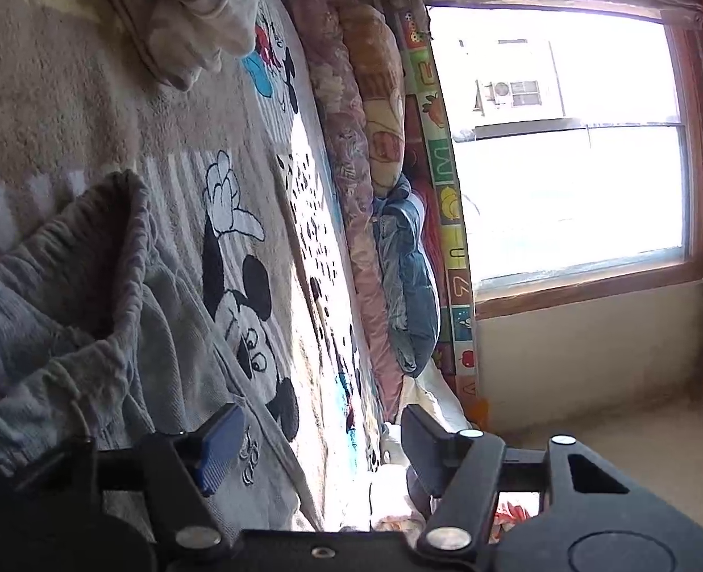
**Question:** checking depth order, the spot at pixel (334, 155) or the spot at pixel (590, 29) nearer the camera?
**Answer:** the spot at pixel (334, 155)

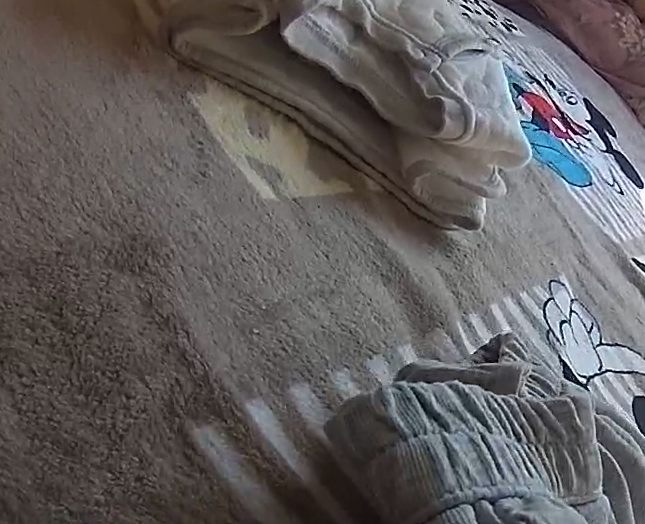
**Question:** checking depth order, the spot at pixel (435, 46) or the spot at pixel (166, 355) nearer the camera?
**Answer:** the spot at pixel (166, 355)

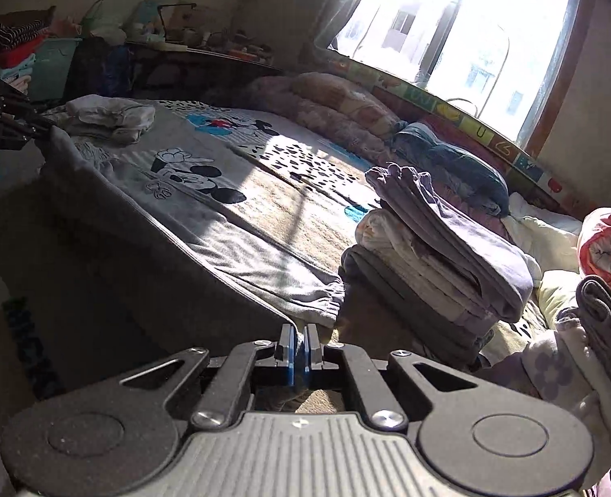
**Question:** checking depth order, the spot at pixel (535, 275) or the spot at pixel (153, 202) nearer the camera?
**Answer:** the spot at pixel (153, 202)

